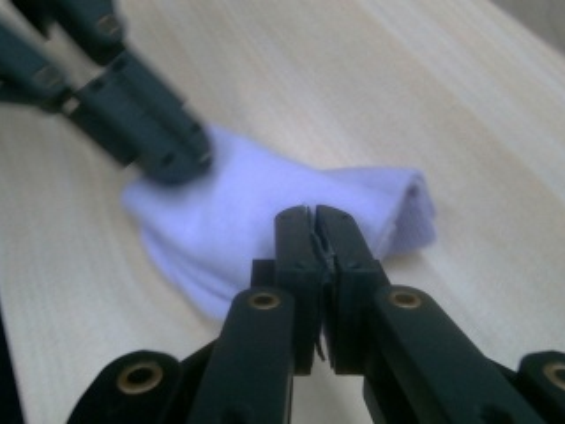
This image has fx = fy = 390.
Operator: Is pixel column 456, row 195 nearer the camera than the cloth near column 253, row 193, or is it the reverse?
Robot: That's the cloth near column 253, row 193.
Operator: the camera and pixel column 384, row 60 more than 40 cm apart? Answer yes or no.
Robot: no
